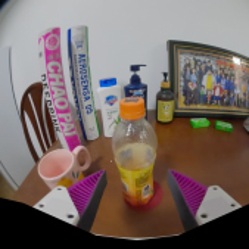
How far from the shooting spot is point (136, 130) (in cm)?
15.0

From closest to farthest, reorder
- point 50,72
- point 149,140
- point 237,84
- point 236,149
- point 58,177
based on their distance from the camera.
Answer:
point 149,140, point 58,177, point 50,72, point 236,149, point 237,84

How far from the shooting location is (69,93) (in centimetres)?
73.8

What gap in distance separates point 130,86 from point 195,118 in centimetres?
30.8

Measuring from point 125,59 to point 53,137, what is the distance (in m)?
0.63

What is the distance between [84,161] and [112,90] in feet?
0.75

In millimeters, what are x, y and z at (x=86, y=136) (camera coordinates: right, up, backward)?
(-143, -44, -465)

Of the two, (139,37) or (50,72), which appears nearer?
(50,72)

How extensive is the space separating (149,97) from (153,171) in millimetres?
426

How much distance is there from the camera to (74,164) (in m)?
0.24

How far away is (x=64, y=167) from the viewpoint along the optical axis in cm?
28.4

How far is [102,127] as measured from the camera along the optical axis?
1.786ft

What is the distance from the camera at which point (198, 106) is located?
1.750 feet

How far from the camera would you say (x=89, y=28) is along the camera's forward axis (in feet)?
1.72

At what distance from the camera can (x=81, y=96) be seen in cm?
38.4

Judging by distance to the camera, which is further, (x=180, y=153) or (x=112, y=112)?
(x=112, y=112)

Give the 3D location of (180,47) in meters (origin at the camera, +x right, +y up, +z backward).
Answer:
(0.237, 0.339, -0.452)
